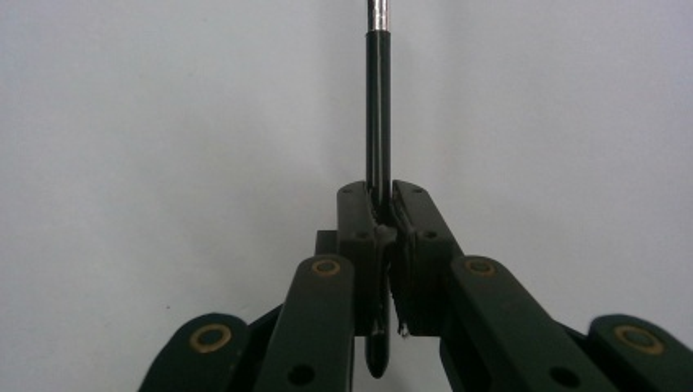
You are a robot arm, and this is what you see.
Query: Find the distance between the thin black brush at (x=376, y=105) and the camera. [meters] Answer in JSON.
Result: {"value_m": 0.101}
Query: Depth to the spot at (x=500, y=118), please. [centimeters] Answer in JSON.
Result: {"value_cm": 14.1}
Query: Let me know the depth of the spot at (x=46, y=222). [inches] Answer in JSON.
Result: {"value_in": 6.3}
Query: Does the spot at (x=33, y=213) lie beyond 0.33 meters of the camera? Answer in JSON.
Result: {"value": false}
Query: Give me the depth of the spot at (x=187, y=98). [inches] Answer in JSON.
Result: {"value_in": 6.3}
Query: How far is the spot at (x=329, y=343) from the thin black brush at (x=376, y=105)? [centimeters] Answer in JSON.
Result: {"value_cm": 6.8}
